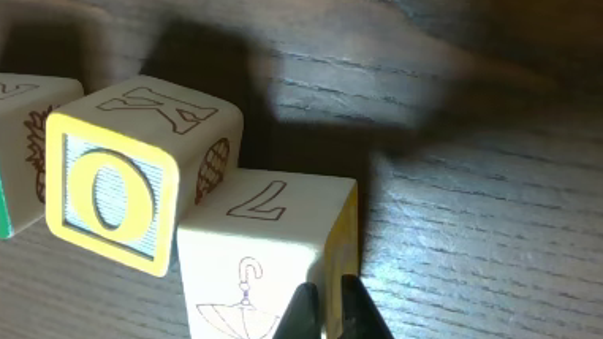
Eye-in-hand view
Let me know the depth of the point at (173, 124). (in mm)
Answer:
104 millimetres
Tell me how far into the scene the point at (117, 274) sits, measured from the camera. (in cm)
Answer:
15.7 centimetres
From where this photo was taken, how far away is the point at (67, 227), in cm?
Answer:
11.1 centimetres
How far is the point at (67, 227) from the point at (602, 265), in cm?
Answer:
11.5 centimetres
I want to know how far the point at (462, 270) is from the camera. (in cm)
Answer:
12.1 centimetres
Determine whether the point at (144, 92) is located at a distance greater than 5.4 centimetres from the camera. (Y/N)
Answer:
Y
